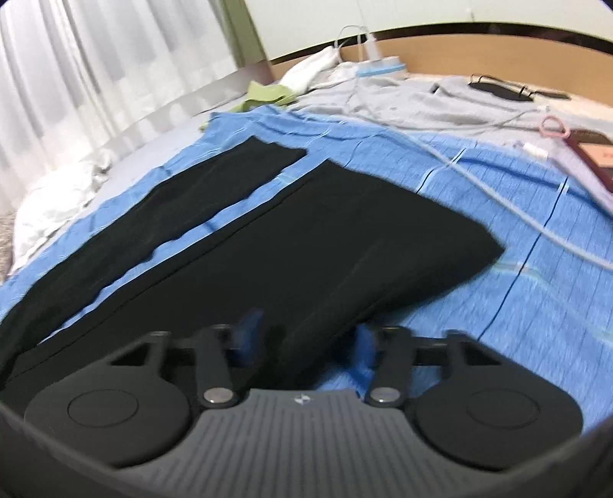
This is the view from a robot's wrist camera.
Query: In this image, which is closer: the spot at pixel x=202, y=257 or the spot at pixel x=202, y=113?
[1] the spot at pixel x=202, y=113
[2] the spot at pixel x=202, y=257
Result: 2
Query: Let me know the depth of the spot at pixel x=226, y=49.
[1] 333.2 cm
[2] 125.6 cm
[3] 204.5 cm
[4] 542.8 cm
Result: 2
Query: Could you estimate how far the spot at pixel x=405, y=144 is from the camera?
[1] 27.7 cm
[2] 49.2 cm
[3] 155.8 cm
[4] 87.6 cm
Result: 1
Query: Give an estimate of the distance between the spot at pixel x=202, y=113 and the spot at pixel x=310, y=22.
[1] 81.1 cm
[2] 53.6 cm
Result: 1
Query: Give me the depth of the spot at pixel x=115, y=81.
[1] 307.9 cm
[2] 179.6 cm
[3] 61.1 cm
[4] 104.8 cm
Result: 4
